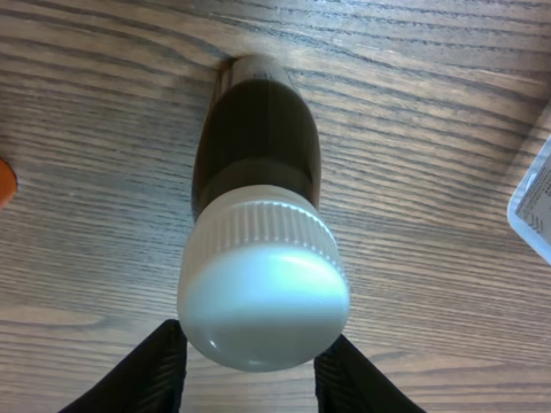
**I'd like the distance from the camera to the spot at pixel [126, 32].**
Relative to the camera, the spot at pixel [126, 32] sits at a depth of 13.6 centimeters.

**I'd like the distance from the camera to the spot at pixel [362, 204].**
Relative to the camera, the spot at pixel [362, 204] sits at a depth of 18.1 centimeters.

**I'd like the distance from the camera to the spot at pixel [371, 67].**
Relative to the camera, the spot at pixel [371, 67] sits at a depth of 15.0 centimeters.

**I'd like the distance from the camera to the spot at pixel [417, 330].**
Relative to the camera, the spot at pixel [417, 330] sits at a depth of 22.8 centimeters.

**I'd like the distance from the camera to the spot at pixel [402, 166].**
Relative to the camera, the spot at pixel [402, 166] sits at a depth of 17.3 centimeters.

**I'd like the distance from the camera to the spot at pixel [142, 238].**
Relative to the camera, the spot at pixel [142, 238] sits at a depth of 18.1 centimeters.

